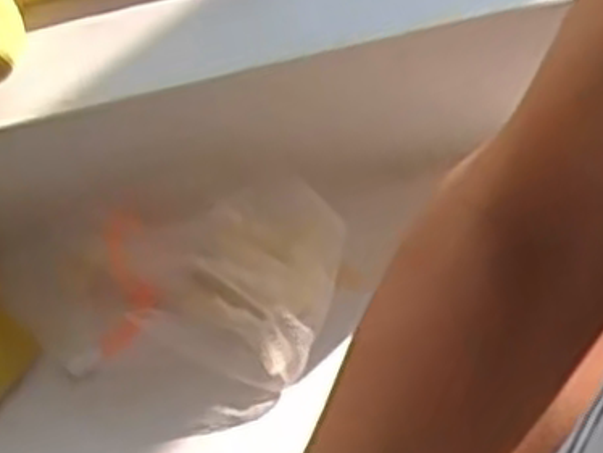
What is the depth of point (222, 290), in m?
0.48
